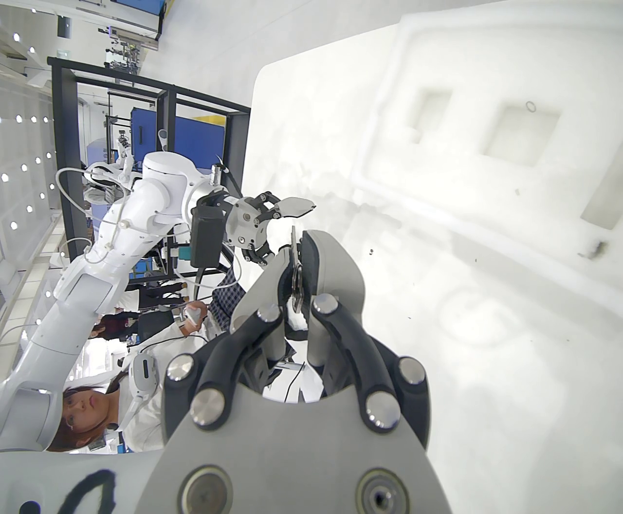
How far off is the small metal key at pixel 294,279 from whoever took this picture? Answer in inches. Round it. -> 5 in
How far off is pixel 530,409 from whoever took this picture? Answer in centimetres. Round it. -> 21 cm
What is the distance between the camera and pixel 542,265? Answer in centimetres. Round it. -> 18 cm
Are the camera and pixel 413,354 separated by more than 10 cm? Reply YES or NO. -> YES
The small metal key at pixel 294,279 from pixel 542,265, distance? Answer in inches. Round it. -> 8 in
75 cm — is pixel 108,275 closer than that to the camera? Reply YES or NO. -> YES
